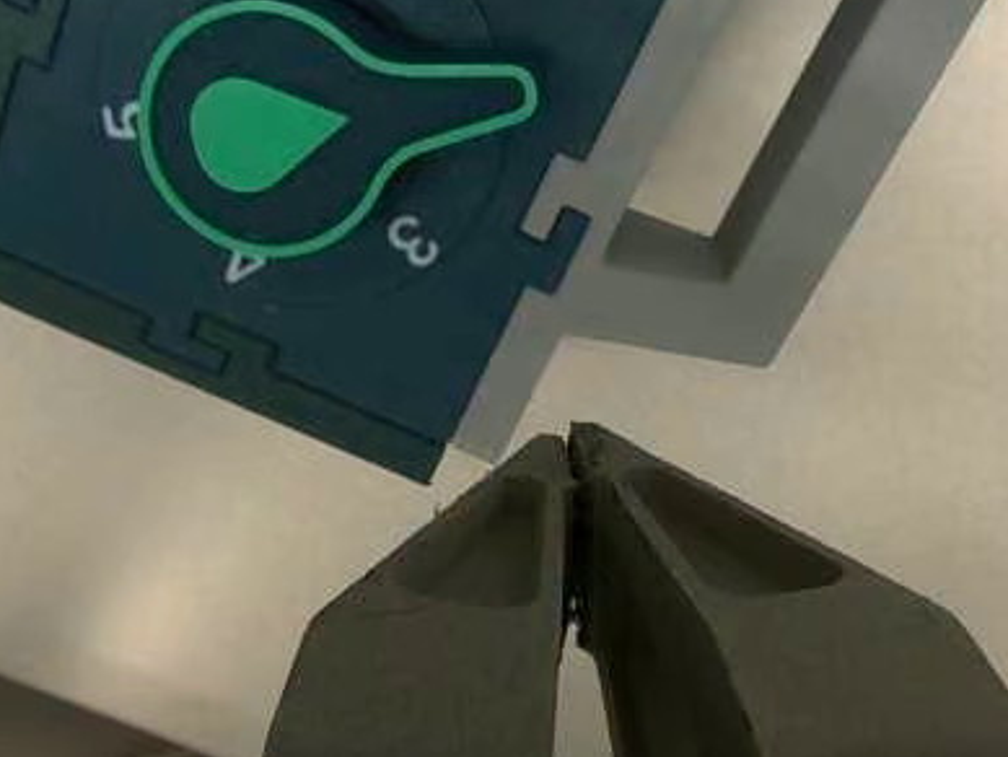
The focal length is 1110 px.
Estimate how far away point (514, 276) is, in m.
0.199
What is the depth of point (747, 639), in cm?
6.6
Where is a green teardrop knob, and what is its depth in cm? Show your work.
Location: (281, 133)
Edges: (292, 258), (355, 39)
Size in the image = √((355 - 292)² + (258 - 39)²) = 228 px
Physical size ≈ 3.7 cm
Distance from the camera = focal length · physical size / size in the image = 1110 · 3.7 / 228 = 18.0 cm
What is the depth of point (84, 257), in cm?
20.5
